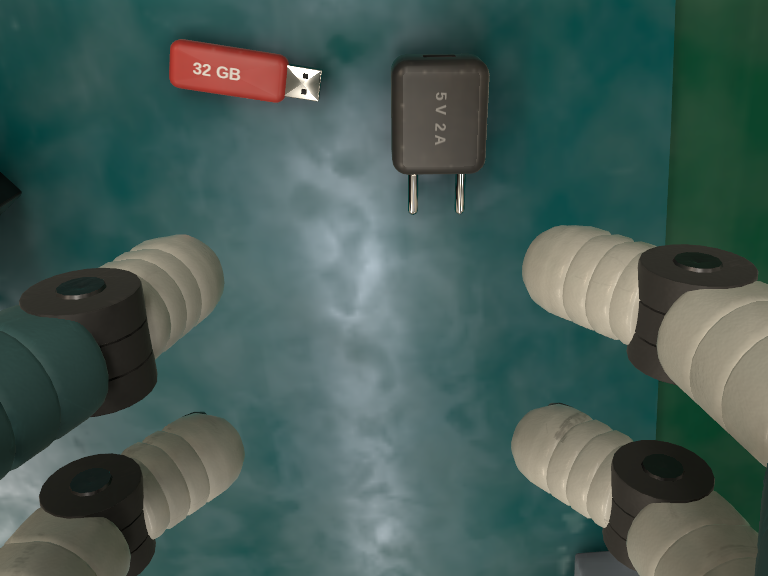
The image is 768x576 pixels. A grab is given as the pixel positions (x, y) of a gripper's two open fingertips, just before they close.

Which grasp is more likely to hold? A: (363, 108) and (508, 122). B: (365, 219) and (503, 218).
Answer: A

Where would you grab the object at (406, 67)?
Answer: [[362, 111], [509, 109]]

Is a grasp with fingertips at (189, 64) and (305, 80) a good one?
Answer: No

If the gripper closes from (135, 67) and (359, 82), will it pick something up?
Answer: Yes

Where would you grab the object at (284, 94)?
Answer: [[244, 124], [251, 17]]

